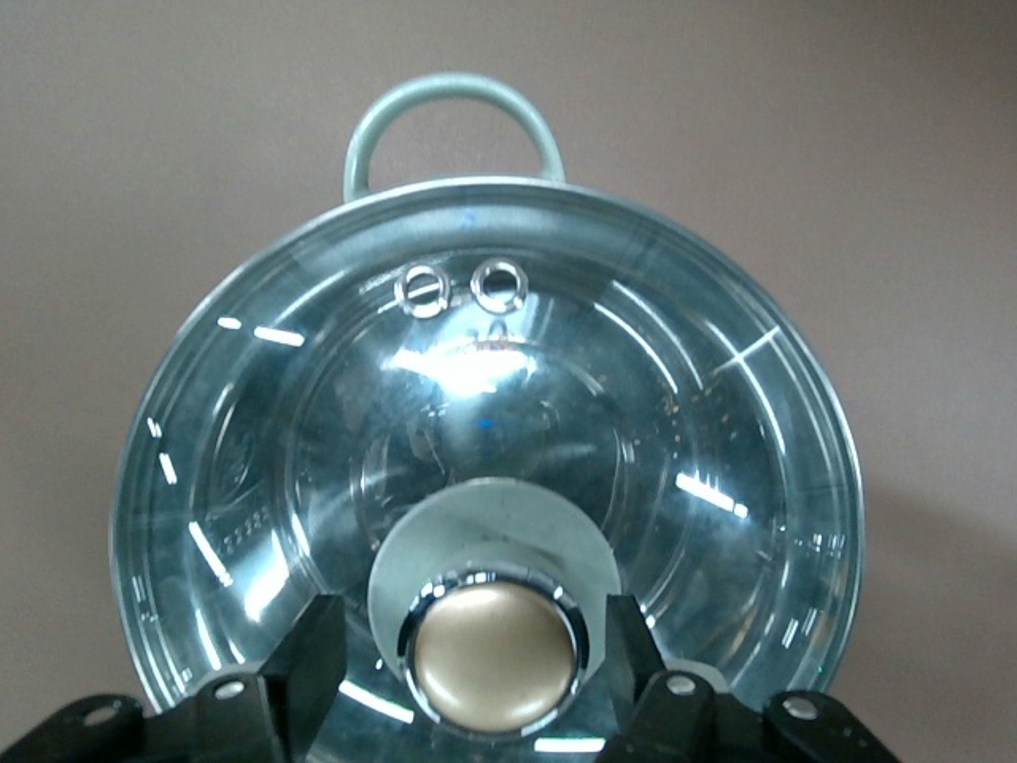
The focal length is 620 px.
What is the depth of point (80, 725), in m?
0.099
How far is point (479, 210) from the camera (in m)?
0.186
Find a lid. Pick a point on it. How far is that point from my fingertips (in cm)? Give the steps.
Where the fingertips would meet: at (474, 621), depth ≈ 16.4 cm
Lid: at (506, 382), depth ≈ 22.7 cm
Ahead = object depth - fingertip depth = 22.7 - 16.4 = 6.3 cm
Right of the fingertips ≈ 0.8 cm
Down from the fingertips ≈ -6.5 cm
Total distance = sqrt(ahead^2 + right^2 + down^2) = sqrt(6.3^2 + 0.8^2 + (-6.5)^2) = 9.1 cm
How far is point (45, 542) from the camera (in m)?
0.327
